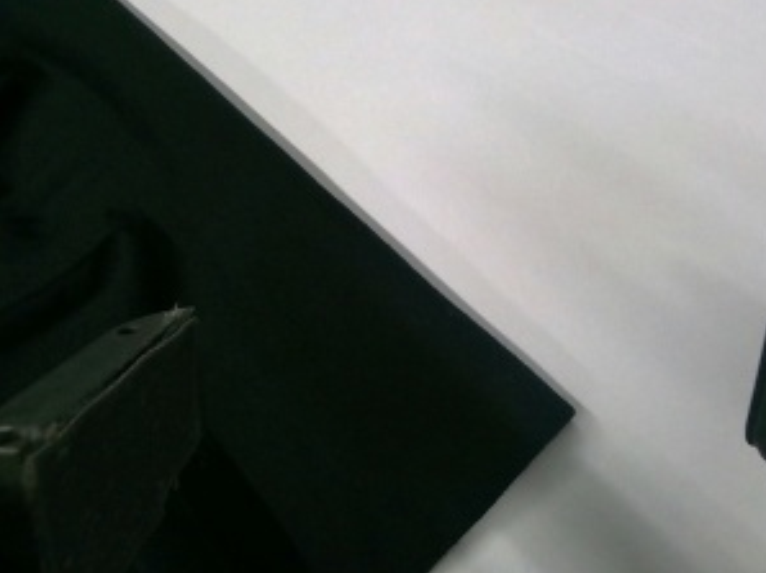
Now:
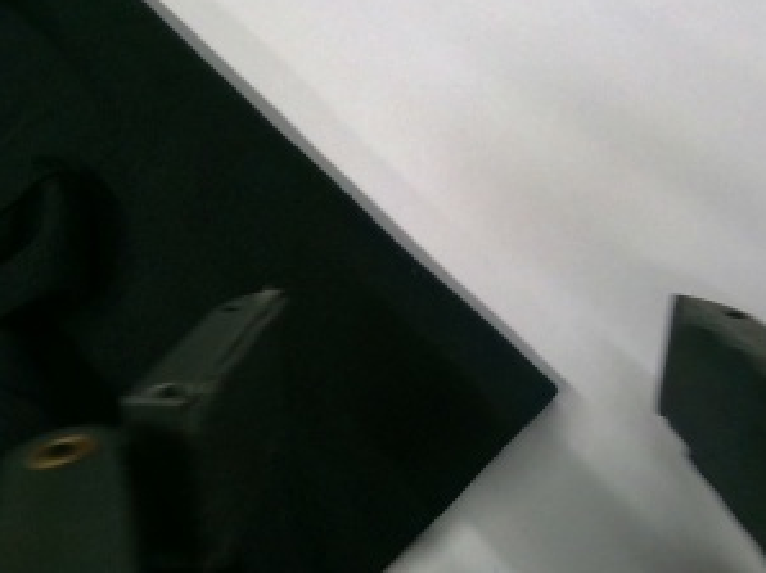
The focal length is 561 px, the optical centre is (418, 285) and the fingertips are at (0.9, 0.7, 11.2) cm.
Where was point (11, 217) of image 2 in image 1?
[90, 265]
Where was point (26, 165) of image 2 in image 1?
[100, 219]
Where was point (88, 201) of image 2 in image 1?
[154, 249]
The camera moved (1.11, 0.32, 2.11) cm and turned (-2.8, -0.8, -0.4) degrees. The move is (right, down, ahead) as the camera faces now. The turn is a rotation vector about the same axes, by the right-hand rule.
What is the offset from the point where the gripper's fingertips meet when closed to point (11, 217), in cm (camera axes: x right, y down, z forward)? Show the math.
Same point in image 1: (90, 265)
Lens distortion: small
Corrected for the turn = (90, 265) rotated by (2.8, 0.8, 0.4) degrees = (100, 235)
Disparity in x = 100 − 11 = 89 px
Pixels from centre = 100 − 418 = -318 px
Depth = (focal length × move right − pixels from centre × move ahead) ÷ disparity = (561 × 1.11 − (-318) × 2.11) ÷ 89 = (622.71 − (-670.98)) ÷ 89 = 1293.69 ÷ 89 = 14.5 cm
Right of the camera = (x − centre x) × depth ÷ focal length = (11 − 418) × 14.5 ÷ 561 = -10.5 cm
Down from the camera = (y − centre y) × depth ÷ focal length = (217 − 285) × 14.5 ÷ 561 = -1.8 cm
Offset = (right, down, depth) − fingertips = (-10.5, -1.8, 14.5) − (0.9, 0.7, 11.2) = (-11.4, -2.5, 3.3) cm
If I closed now, would that point be between the fingertips? no
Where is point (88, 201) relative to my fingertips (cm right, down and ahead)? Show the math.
Same point in image 1: (154, 249)
Lens distortion: small
Corrected for the turn = (154, 249) rotated by (2.8, 0.8, 0.4) degrees = (163, 220)
Disparity in x = 163 − 88 = 75 px
Pixels from centre = 163 − 418 = -255 px
Depth = (focal length × move right − pixels from centre × move ahead) ÷ disparity = (561 × 1.11 − (-255) × 2.11) ÷ 75 = (622.71 − (-538.05)) ÷ 75 = 1160.76 ÷ 75 = 15.5 cm
Right of the camera = (x − centre x) × depth ÷ focal length = (88 − 418) × 15.5 ÷ 561 = -9.1 cm
Down from the camera = (y − centre y) × depth ÷ focal length = (201 − 285) × 15.5 ÷ 561 = -2.3 cm
Offset = (right, down, depth) − fingertips = (-9.1, -2.3, 15.5) − (0.9, 0.7, 11.2) = (-10.0, -3.0, 4.3) cm
If I closed now, would that point be between the fingertips? no
